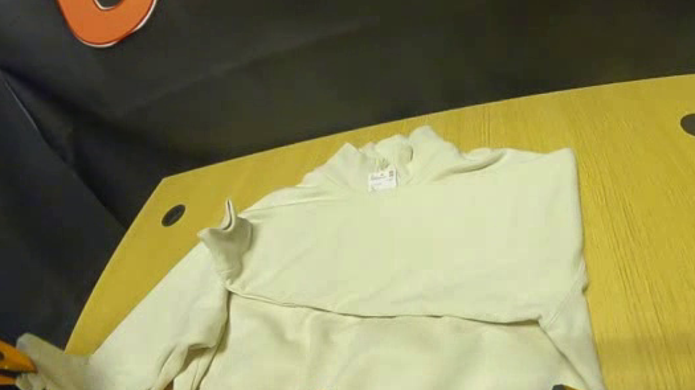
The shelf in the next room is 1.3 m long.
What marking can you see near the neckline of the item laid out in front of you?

White label with small dark print

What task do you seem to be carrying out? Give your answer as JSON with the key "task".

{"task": "folding a garment"}

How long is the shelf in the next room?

The shelf in the next room is 1.3 m long.

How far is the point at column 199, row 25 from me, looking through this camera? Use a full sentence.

The range from the camera to the point at column 199, row 25 is 633 mm.

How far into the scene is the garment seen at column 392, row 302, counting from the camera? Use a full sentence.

Judging by eye, the garment seen at column 392, row 302 is 390 mm from the camera.

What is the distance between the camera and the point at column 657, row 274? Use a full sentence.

Seen from the camera, the point at column 657, row 274 lies at a depth of 297 mm.

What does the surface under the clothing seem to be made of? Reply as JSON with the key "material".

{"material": "wood or wood-effect laminate"}

